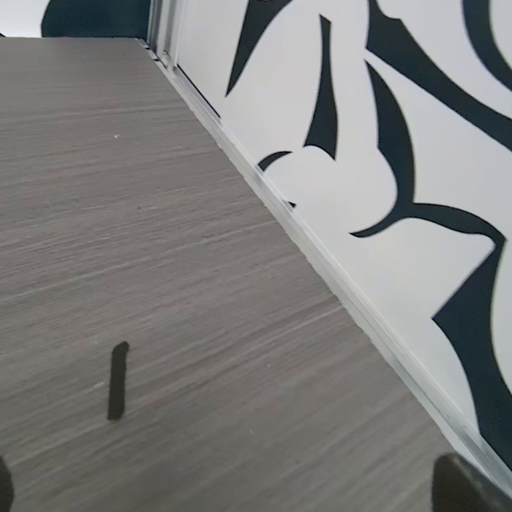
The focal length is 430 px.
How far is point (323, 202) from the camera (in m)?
0.417
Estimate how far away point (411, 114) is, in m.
0.316
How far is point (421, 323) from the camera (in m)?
0.340
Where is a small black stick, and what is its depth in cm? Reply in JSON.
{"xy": [122, 347], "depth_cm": 25.5}
